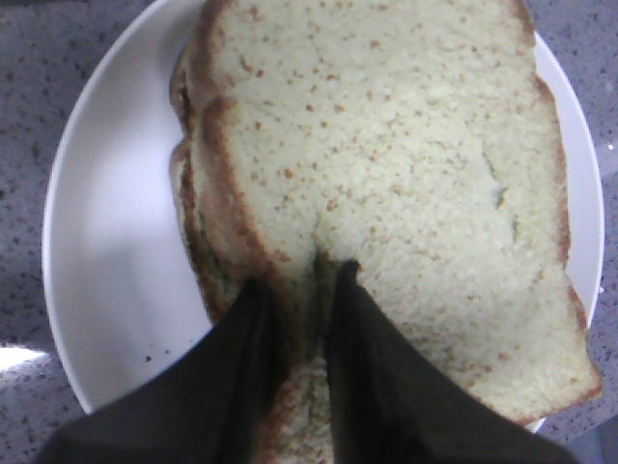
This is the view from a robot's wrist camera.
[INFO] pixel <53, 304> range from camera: 0.117 meters
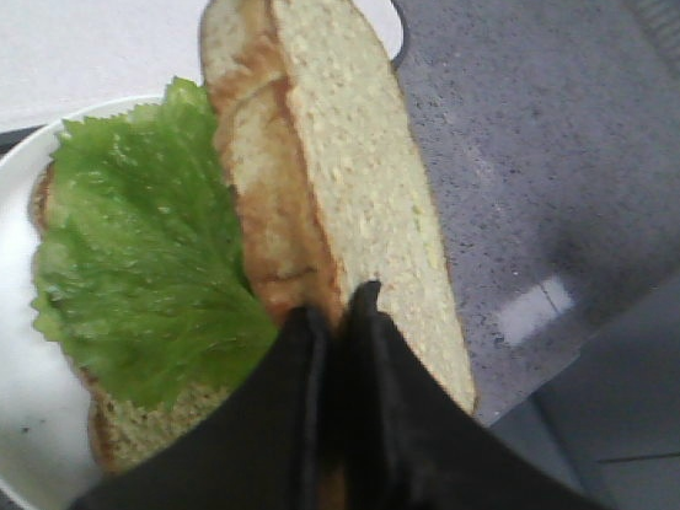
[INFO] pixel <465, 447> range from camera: 0.074 meters
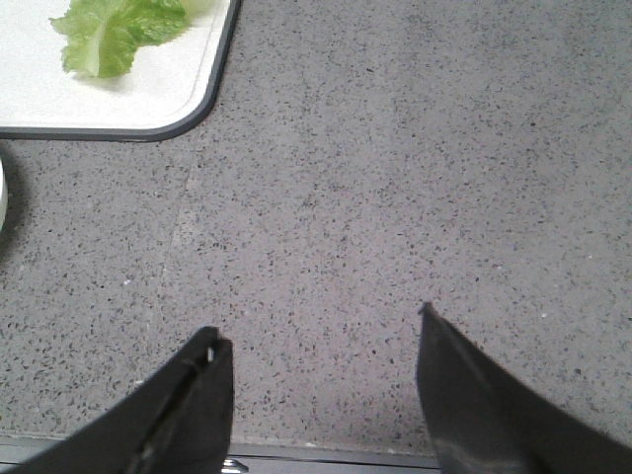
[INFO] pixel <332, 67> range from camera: 0.383 meters
